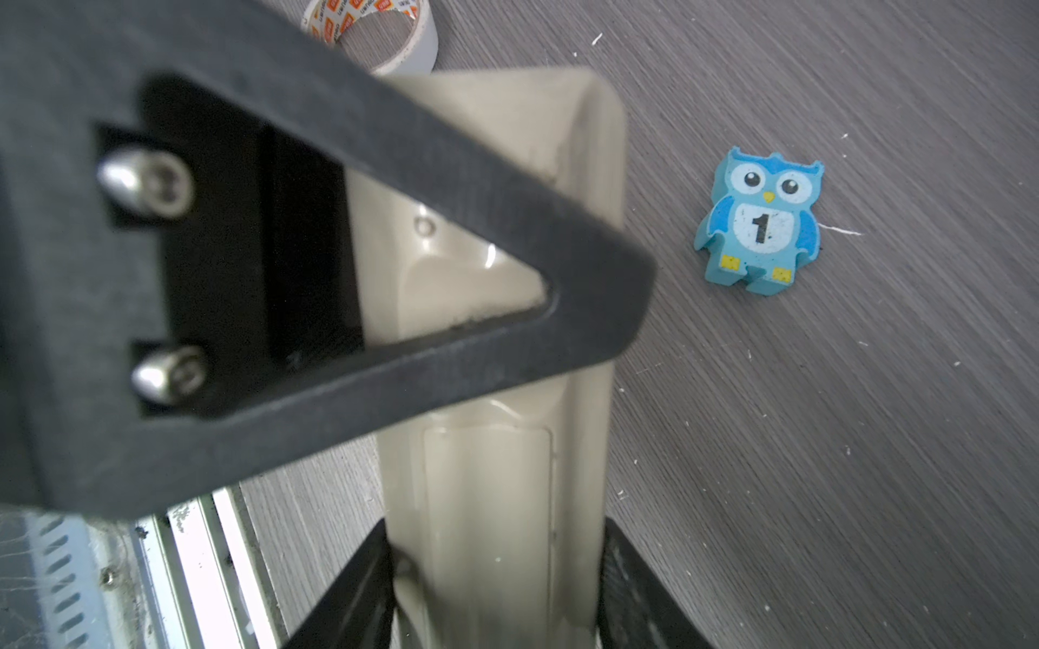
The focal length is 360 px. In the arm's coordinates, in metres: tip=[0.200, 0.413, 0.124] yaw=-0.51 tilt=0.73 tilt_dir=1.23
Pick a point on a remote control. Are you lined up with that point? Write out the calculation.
Remote control: at (494, 467)
Where the gripper would land if lowered vertically: (491, 536)
Offset right in the picture ~ 0.006 m
Offset up in the picture ~ 0.020 m
Picture right, in the arm's axes = (cos(yaw), sin(yaw)) = (cos(-0.51), sin(-0.51)) = (0.873, -0.488)
Picture up, in the arm's axes = (-sin(yaw), cos(yaw)) = (0.488, 0.873)
Move = offset right * picture right + offset up * picture up = 0.006 * (0.873, -0.488) + 0.020 * (0.488, 0.873) = (0.015, 0.015) m
Target = tip + move = (0.200, 0.413) + (0.015, 0.015) = (0.215, 0.428) m
Length of the move = sqrt(0.015**2 + 0.015**2) = 0.021 m
Lined up (within 0.02 m)? 0.021 >= 0.02, so no
